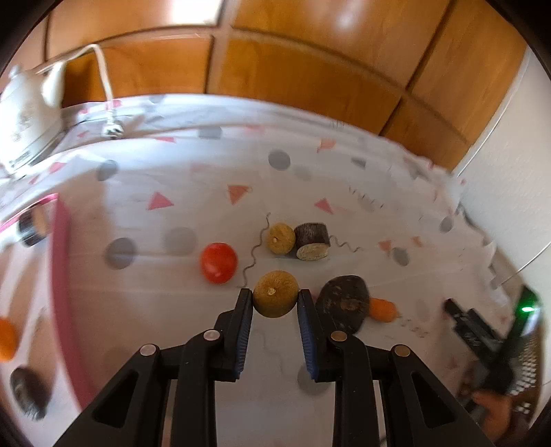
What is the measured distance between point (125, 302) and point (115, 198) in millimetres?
109

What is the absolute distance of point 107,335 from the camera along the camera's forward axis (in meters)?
0.105

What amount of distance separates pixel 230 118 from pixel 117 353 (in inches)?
12.91

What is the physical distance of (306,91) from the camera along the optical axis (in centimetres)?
31.7

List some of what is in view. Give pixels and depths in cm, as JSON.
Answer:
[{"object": "yellow-brown fruit", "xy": [276, 297], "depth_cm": 11.0}]

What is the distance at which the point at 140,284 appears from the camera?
135 millimetres

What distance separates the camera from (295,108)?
341 millimetres

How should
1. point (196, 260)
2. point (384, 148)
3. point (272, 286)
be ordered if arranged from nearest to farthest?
1. point (272, 286)
2. point (196, 260)
3. point (384, 148)

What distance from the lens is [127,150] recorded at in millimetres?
189

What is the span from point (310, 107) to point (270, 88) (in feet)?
0.285

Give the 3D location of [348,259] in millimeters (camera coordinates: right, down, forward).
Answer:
(78, 21, 210)

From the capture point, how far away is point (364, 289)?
0.527 ft

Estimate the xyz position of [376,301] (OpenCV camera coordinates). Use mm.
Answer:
(95, 58, 173)

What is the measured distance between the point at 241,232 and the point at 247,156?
114 millimetres

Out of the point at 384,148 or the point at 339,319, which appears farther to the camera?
the point at 384,148

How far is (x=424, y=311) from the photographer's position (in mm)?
199

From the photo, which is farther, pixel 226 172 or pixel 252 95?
pixel 252 95

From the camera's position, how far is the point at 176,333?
126 mm
